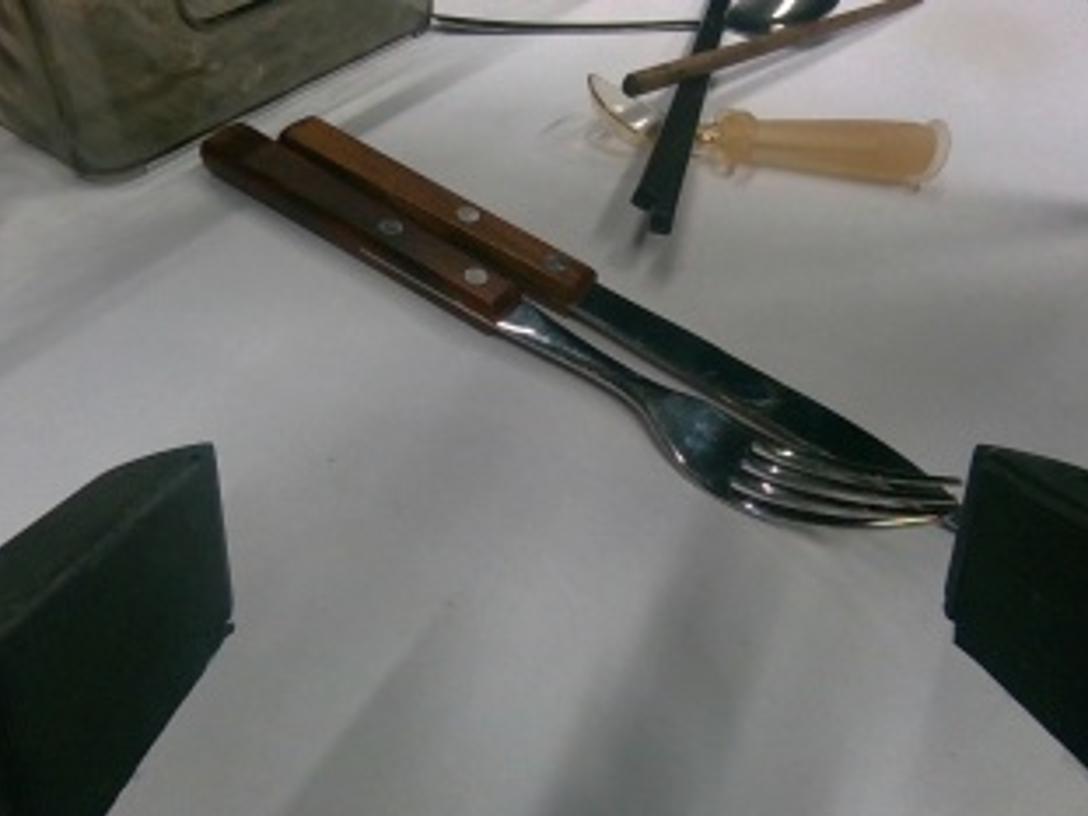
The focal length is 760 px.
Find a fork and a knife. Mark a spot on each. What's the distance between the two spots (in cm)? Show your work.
Fork: pixel (715, 450), depth ≈ 17.0 cm
Knife: pixel (557, 278), depth ≈ 19.0 cm
Difference across the image ≈ 5.4 cm
Depth difference = 19.0 - 17.0 = 2.0 cm
Straight-line distance = sqrt(difference across the image^2 + depth difference^2) = sqrt(5.4^2 + 2.0^2) = 5.8 cm
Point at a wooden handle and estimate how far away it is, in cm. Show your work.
Pixel: (376, 232)
Opposite edges: (344, 250), (372, 201)
Apparent size = sqrt((372 - 344)^2 + (250 - 201)^2) = 56 px
Actual size ≈ 1.5 cm
Distance = focal length * actual size / apparent size = 760 * 1.5 / 56 = 20.4 cm
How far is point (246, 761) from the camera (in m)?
0.120
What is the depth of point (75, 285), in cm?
17.8
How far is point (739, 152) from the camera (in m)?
0.255
